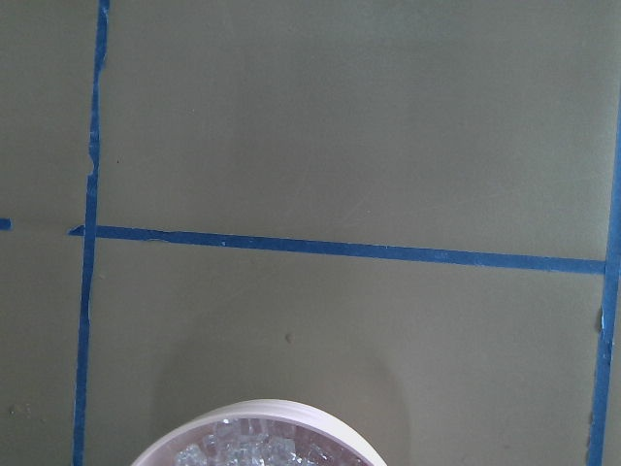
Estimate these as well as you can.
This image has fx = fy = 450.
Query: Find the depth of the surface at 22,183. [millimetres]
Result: 376 mm
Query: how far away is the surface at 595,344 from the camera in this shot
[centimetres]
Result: 32.7 cm
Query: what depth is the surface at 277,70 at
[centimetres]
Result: 34.9 cm
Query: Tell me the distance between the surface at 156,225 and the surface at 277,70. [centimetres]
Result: 15.6 cm
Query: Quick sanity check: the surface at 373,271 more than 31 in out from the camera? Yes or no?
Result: no
